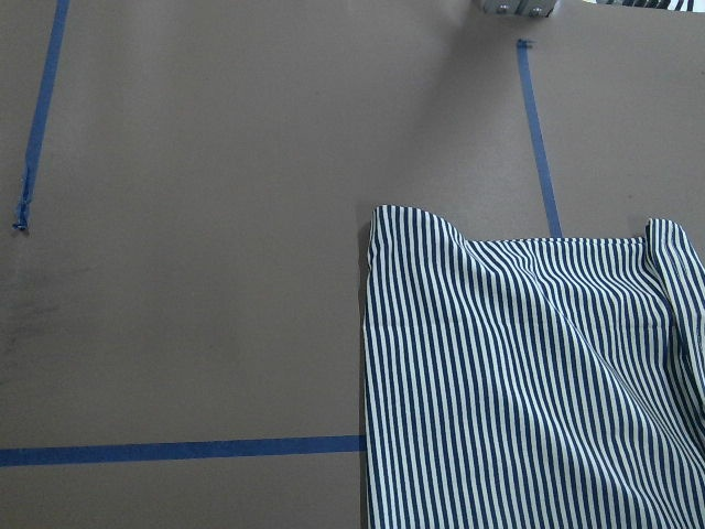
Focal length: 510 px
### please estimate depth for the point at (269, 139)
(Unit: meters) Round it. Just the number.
0.41

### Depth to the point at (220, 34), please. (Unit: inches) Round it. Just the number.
17

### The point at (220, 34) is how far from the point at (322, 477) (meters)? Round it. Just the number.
0.36

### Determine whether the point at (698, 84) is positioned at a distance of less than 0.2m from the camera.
nope

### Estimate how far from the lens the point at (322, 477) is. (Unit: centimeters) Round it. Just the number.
33

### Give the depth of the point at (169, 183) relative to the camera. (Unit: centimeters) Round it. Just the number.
38

